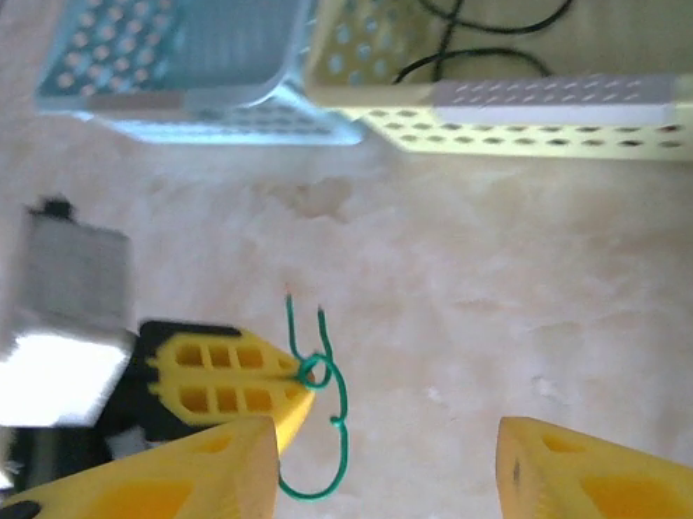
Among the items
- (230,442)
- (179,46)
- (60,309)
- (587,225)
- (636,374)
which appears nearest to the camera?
(230,442)

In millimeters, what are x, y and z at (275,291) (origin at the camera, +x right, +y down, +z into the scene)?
(-41, 18, 323)

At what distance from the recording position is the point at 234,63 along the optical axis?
1.256 ft

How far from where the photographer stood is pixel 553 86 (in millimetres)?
172

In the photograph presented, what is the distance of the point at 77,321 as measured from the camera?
0.135 meters

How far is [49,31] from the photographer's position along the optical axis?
1.787 ft

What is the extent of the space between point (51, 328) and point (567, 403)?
7.55 inches

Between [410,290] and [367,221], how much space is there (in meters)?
0.048

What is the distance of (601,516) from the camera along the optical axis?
2.39 inches

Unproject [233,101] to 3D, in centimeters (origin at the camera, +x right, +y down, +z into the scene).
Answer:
(-5.2, -7.2, 25.3)

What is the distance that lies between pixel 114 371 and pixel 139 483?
0.277ft

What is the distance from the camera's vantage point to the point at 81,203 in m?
0.445

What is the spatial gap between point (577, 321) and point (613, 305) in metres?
0.016

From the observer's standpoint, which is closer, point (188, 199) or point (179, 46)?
point (188, 199)

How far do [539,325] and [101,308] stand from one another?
17.7cm

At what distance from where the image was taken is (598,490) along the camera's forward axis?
6.9 centimetres

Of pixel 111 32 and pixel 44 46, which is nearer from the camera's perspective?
pixel 111 32

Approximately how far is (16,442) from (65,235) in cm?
7.5

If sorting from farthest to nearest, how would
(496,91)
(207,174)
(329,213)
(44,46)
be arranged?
(44,46) → (207,174) → (329,213) → (496,91)

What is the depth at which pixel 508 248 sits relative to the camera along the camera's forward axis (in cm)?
25.5

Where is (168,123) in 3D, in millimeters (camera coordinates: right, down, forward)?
(-102, -78, 321)

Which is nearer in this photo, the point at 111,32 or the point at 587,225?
the point at 587,225

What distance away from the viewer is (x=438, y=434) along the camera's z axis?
0.829ft
